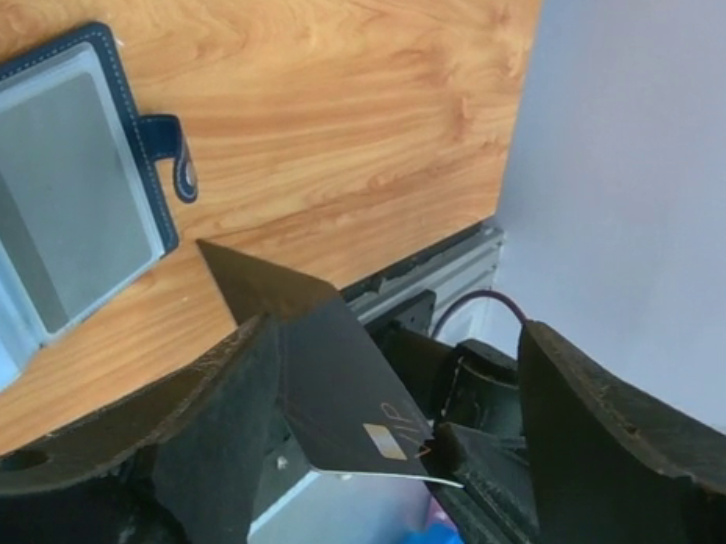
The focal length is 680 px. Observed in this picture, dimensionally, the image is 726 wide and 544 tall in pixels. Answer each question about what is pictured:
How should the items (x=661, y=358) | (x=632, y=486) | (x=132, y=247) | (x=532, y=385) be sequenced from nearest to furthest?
(x=632, y=486)
(x=532, y=385)
(x=132, y=247)
(x=661, y=358)

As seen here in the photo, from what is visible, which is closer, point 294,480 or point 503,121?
point 294,480

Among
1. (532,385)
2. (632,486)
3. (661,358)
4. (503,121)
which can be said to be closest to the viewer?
(632,486)

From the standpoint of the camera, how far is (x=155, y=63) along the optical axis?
277 mm

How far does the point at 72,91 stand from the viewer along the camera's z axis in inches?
9.41

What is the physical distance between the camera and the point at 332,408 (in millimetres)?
174

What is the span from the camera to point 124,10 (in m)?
0.255

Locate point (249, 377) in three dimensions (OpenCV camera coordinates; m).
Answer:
(-0.019, 0.018, 0.118)

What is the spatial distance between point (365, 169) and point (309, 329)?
0.918 ft

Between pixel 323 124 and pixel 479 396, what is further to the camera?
pixel 479 396

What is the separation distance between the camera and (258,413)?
0.416 ft

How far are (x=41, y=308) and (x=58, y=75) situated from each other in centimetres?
8.4

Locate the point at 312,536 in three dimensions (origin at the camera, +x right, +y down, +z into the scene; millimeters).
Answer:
(-42, 222, 575)

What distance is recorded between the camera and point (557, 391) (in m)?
0.110

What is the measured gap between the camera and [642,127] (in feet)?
2.272

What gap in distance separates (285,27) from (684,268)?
1.802ft

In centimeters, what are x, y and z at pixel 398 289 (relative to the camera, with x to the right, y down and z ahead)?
(3.1, 1.5, 57.7)

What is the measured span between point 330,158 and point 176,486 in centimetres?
34.7

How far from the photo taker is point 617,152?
713 millimetres

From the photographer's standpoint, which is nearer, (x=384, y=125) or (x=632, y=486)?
(x=632, y=486)

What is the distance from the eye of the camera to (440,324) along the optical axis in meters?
0.698

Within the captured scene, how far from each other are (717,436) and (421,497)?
2.640ft

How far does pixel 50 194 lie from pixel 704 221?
2.116 feet
